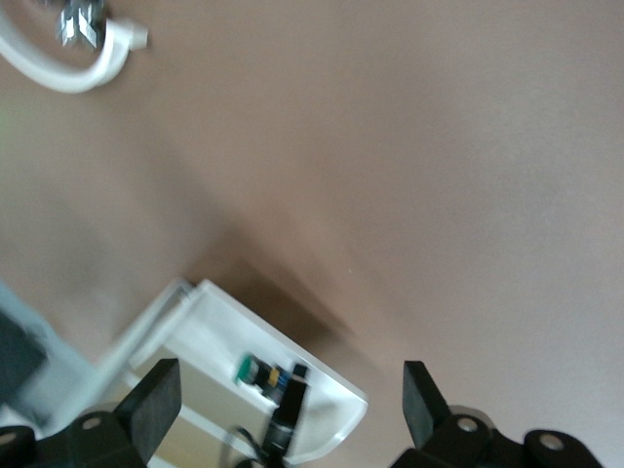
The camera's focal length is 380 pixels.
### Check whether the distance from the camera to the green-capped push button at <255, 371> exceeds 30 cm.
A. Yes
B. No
A

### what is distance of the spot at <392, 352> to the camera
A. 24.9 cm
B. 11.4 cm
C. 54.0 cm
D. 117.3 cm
C

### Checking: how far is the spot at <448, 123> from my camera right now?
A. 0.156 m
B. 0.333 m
B

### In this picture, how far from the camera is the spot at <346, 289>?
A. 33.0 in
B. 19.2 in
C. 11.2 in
B

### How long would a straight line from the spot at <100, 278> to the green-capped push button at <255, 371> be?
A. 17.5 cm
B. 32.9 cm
B

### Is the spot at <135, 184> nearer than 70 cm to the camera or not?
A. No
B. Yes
B

